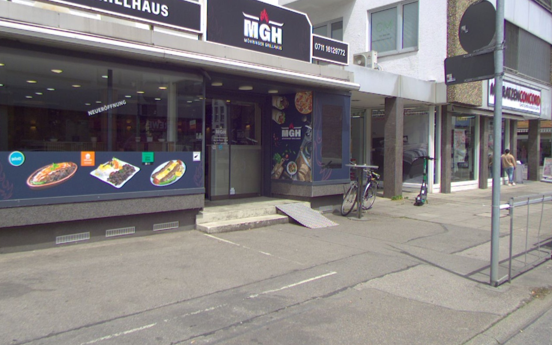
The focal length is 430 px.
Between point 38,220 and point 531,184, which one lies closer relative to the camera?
point 38,220

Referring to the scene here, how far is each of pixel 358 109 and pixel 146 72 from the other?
11304 mm

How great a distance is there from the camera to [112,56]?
600cm

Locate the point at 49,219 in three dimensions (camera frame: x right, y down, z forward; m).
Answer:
(-3.05, 0.62, 5.53)

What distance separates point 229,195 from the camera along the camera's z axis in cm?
952

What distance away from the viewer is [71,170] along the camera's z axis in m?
5.68

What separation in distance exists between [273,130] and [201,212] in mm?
3302

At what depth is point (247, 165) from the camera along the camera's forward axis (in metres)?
10.1

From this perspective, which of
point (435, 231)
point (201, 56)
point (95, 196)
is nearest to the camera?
point (95, 196)

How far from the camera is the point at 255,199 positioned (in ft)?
30.5

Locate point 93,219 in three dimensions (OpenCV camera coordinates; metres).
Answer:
(-2.66, 0.66, 6.06)

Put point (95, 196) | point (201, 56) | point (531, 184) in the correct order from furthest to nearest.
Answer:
point (531, 184)
point (201, 56)
point (95, 196)

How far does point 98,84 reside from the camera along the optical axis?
8733mm

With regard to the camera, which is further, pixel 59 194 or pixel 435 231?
pixel 435 231

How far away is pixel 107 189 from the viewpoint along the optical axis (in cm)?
611

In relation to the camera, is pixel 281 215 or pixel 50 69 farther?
pixel 281 215

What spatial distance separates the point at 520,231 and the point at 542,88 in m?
15.1

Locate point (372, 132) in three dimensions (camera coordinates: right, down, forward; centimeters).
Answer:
(353, -147, 1656)

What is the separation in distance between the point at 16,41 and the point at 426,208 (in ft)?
31.2

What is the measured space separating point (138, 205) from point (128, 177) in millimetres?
440

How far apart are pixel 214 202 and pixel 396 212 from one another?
14.2ft

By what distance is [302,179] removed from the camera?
9.64 meters

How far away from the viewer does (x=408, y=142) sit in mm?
15633
